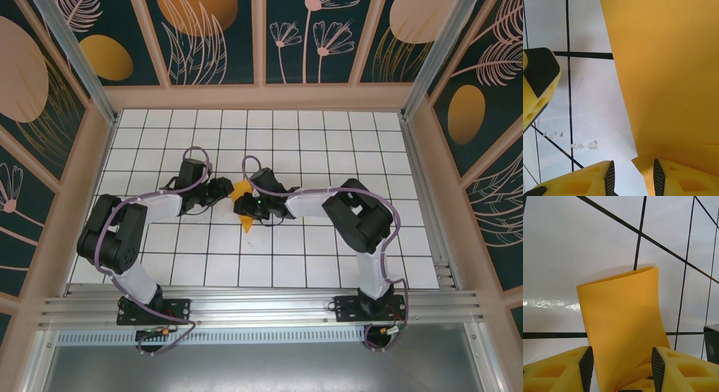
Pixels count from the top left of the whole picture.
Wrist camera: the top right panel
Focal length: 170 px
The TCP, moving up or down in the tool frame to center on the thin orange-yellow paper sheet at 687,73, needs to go fifty-one millimetres up.
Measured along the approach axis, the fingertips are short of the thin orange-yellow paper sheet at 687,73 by six millimetres.
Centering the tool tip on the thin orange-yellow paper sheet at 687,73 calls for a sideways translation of twenty-three millimetres to the right.
